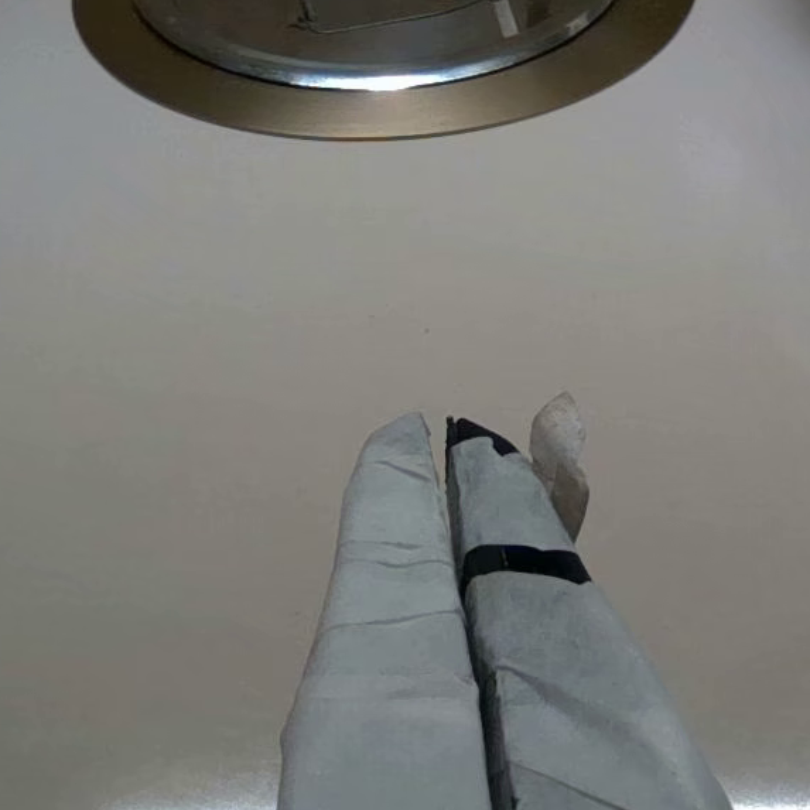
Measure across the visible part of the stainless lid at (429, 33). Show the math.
Real size ~ 19.2 cm
Endpoints: (160, 33), (578, 33)
Size in the image = 578 - 160 = 418 px
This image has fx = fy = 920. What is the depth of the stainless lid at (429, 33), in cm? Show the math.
Depth = focal length * real size / size in the image = 920 * 19.2 / 418 = 42.3 cm
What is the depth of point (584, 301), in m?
0.32
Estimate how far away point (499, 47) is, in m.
0.40
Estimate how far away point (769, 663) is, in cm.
23.7
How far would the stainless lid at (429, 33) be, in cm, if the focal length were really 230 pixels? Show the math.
Depth = focal length * real size / size in the image = 230 * 19.2 / 418 = 10.6 cm
